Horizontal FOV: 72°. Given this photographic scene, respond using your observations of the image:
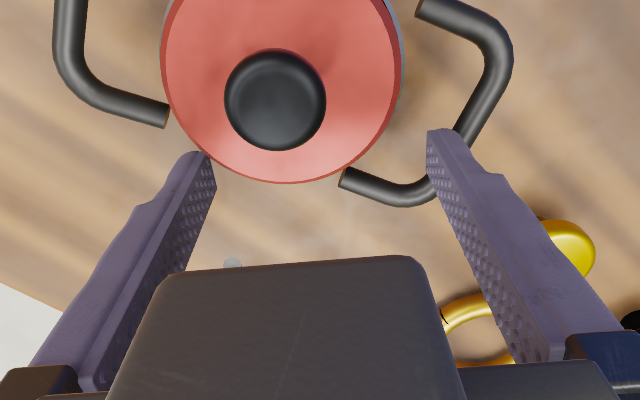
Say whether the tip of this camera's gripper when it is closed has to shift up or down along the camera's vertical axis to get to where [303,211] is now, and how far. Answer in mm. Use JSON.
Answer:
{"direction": "down", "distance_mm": 21}

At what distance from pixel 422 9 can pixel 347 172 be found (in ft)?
0.21

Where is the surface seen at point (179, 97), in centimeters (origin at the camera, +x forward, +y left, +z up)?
(14.0, 4.5, 3.2)

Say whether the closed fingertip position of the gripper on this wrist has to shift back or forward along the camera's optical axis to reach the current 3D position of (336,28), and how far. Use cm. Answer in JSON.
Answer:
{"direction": "back", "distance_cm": 4.0}

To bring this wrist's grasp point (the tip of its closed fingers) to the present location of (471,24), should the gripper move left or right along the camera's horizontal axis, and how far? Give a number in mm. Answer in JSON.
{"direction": "right", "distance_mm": 51}

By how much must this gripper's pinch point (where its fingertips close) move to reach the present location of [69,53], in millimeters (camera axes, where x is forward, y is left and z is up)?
(-19, 84, 34)

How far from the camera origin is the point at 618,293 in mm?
268

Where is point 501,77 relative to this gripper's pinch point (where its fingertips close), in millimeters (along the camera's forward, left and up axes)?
(-15, -63, 27)

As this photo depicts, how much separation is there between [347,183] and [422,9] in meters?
0.07

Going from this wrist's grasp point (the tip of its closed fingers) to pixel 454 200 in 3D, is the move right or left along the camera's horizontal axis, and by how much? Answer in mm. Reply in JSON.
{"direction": "right", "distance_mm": 41}

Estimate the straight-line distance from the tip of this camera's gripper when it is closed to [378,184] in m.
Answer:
0.03

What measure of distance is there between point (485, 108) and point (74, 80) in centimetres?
14.5

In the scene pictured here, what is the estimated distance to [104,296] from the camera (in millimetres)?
97

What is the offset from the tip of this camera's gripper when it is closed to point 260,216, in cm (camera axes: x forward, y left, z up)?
(7.1, 3.2, -2.4)

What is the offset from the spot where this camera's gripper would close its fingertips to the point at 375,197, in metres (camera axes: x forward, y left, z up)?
(0.011, -0.023, -0.014)

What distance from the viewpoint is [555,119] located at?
211 mm

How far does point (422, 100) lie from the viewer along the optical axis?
0.21m

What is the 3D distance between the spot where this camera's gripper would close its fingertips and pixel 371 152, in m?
0.06

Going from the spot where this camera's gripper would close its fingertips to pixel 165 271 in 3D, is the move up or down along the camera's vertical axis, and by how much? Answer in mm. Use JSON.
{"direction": "down", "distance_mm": 34}

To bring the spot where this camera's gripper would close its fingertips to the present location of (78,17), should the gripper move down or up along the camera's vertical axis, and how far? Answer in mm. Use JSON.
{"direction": "up", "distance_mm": 45}
